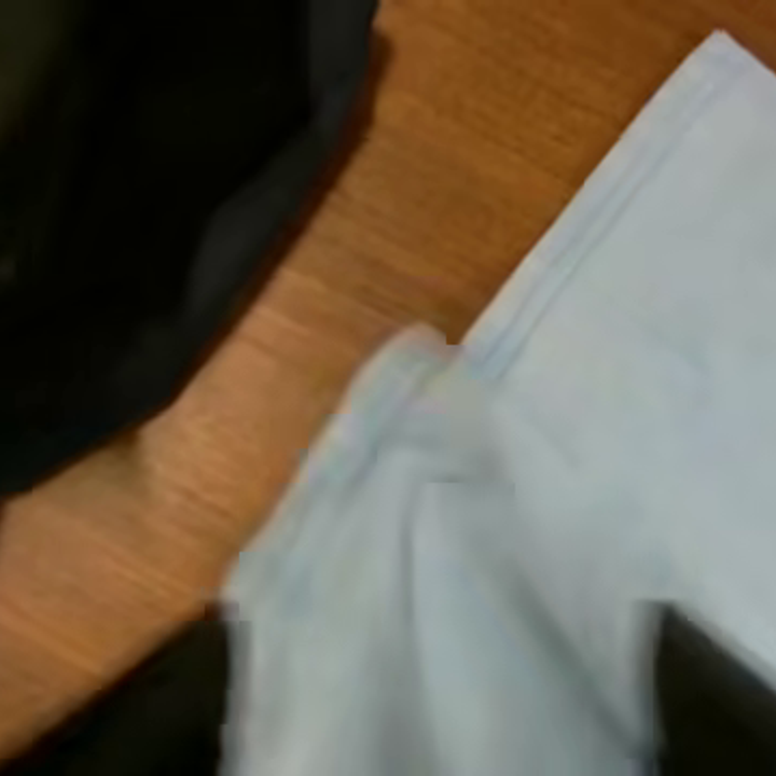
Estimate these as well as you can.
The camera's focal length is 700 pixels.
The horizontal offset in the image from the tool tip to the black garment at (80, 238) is 8.4 cm to the left.
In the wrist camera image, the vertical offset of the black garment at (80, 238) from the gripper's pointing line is 3.3 cm up.
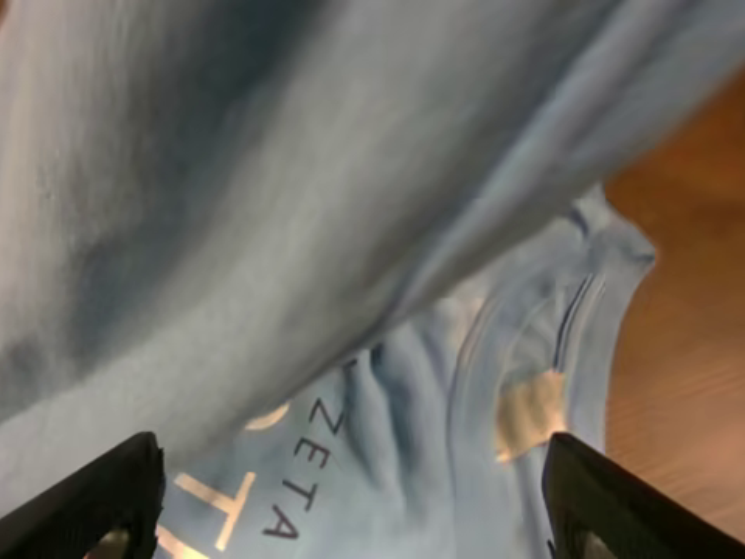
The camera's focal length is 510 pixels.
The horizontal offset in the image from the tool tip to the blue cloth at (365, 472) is 0.4 cm to the right.
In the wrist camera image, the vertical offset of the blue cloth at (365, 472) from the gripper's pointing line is 9.1 cm down.
